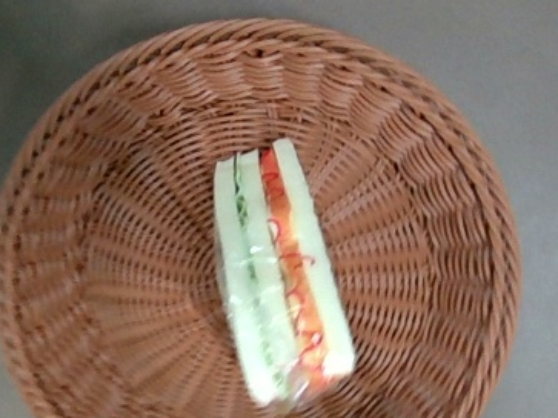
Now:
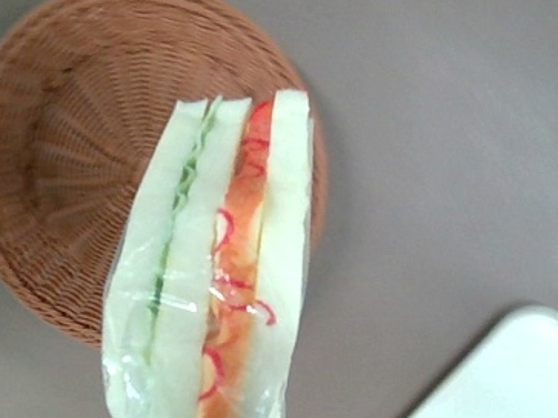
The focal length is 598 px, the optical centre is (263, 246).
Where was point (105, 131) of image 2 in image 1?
[210, 204]
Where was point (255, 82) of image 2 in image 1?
[442, 215]
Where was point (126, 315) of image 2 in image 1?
moved
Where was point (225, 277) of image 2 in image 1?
moved
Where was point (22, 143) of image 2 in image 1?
[90, 185]
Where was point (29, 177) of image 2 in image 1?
[83, 230]
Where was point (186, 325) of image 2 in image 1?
moved
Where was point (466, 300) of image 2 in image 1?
out of view
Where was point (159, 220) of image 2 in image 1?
moved
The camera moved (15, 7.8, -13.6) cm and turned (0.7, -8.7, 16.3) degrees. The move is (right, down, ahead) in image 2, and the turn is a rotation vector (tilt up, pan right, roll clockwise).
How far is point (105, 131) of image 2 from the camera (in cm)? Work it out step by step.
Same point in image 1: (210, 204)
Lens distortion: small
Corrected for the turn = (210, 204) rotated by (-0.7, 8.7, -16.3) degrees = (291, 215)
Disparity in x = 291 - 105 = 186 px
Pixels from centre = 291 - 263 = 28 px
Depth = (focal length * move right - pixels from centre * move ahead) / disparity = (598 * 15 - 28 * (-13.6)) / 186 = (8970 - (-380.8)) / 186 = 9350.8 / 186 = 50.3 cm
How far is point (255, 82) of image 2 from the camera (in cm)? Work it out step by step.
Same point in image 1: (442, 215)
Lens distortion: small
Corrected for the turn = (442, 215) rotated by (-0.7, 8.7, -16.3) degrees = (529, 156)
Disparity in x = 529 - 255 = 274 px
Pixels from centre = 529 - 263 = 266 px
Depth = (focal length * move right - pixels from centre * move ahead) / disparity = (598 * 15 - 266 * (-13.6)) / 274 = (8970 - (-3617.6)) / 274 = 12587.6 / 274 = 45.9 cm
